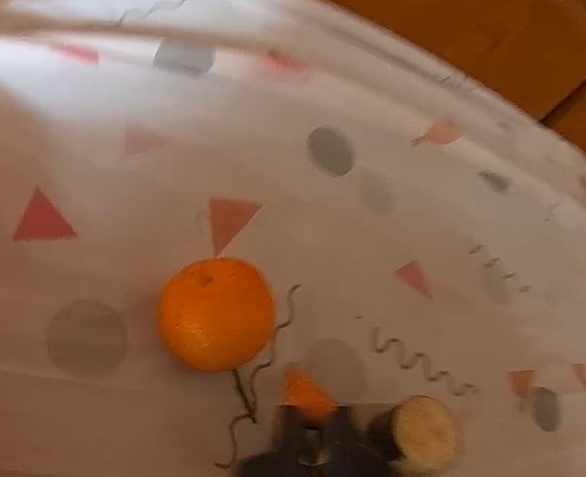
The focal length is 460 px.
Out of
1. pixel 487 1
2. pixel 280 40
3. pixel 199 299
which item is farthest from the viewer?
pixel 487 1

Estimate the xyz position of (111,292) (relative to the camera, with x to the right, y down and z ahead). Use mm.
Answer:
(-69, 19, 162)

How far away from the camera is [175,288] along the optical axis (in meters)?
0.150

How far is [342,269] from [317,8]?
0.710ft

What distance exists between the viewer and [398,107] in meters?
0.271

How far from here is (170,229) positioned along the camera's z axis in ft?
0.624

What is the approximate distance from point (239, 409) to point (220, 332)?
0.123 ft

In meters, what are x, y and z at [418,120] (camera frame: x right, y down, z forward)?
(0.077, -0.076, 0.274)

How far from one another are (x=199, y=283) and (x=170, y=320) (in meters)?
0.015

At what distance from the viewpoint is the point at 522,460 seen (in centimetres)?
20.8

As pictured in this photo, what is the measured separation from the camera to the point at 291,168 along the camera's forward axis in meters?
0.241

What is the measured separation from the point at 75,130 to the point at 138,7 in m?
0.118

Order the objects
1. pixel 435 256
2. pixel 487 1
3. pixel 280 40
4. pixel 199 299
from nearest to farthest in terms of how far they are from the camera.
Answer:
1. pixel 199 299
2. pixel 435 256
3. pixel 280 40
4. pixel 487 1

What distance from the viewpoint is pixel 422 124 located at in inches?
10.82

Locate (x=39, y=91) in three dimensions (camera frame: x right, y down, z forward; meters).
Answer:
(-0.119, -0.073, 0.185)

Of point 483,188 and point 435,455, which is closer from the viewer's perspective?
point 435,455

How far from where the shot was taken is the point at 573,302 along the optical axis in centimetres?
30.4

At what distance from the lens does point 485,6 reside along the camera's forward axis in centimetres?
33.3

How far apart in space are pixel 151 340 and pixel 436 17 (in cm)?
34.2

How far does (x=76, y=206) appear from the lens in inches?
6.84

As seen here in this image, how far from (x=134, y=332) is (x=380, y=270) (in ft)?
0.427

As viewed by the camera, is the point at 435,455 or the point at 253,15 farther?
the point at 253,15
